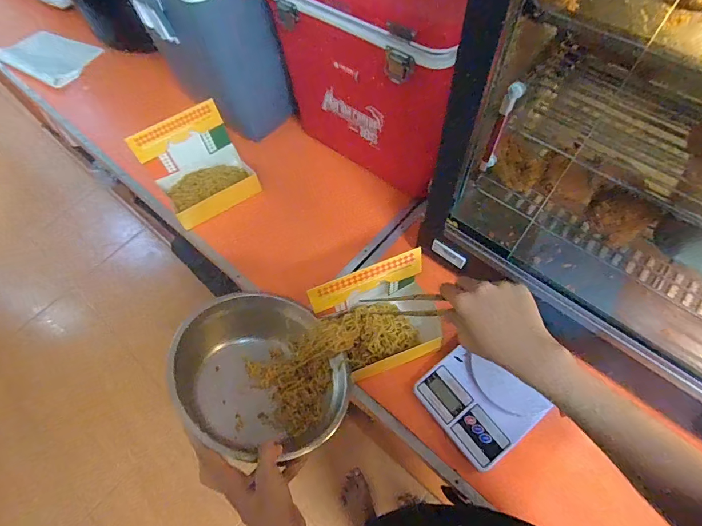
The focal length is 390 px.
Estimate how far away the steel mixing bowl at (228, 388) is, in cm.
52.7
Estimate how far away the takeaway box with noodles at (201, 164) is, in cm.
75.2
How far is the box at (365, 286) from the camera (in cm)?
57.8
